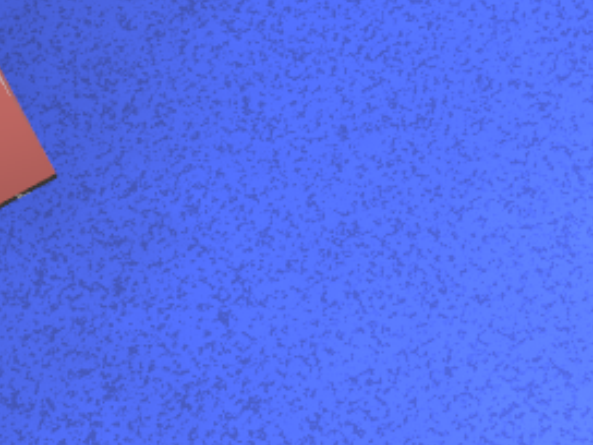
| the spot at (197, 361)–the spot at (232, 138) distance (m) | 0.08 |
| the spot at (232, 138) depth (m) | 0.96 |
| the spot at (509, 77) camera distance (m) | 0.95 |
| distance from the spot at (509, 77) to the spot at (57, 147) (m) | 0.15 |
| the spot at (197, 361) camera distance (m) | 0.92 |
